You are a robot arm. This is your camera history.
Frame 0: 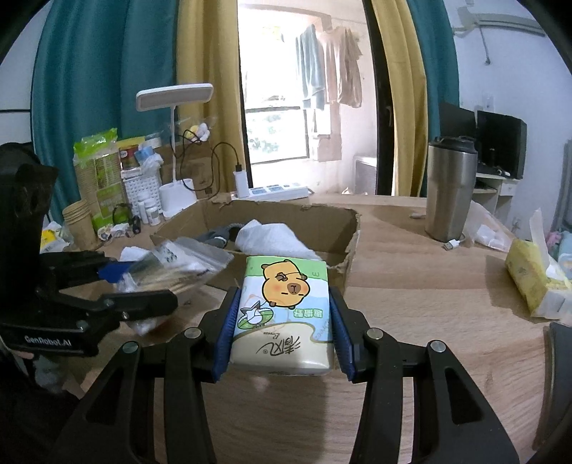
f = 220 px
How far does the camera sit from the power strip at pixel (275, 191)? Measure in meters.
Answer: That's 0.522 metres.
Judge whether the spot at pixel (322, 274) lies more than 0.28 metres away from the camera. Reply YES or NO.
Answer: NO
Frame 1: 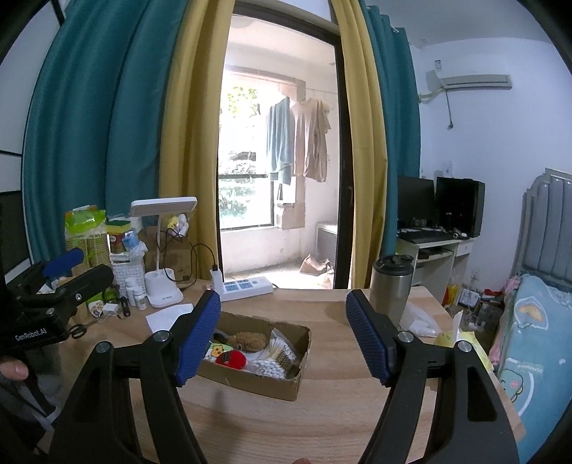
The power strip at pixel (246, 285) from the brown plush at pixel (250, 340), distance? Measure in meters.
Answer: About 0.301 metres apart.
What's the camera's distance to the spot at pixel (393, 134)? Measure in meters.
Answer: Its depth is about 1.034 metres.
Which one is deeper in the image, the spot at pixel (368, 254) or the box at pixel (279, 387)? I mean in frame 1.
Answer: The spot at pixel (368, 254) is the farther one.
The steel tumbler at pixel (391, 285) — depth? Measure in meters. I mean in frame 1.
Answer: 0.374 metres, roughly.
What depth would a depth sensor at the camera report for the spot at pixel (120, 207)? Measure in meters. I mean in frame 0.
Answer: I'd say 0.459 metres.
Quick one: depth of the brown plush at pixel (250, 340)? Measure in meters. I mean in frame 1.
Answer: It's roughly 0.331 metres from the lens.
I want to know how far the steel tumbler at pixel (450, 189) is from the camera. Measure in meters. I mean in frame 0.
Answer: 0.256 metres or so.
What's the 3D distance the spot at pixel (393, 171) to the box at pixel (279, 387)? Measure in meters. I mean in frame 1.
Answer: Best guess: 1.143 metres.
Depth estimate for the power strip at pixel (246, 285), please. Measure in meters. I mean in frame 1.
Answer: Estimated at 0.626 metres.
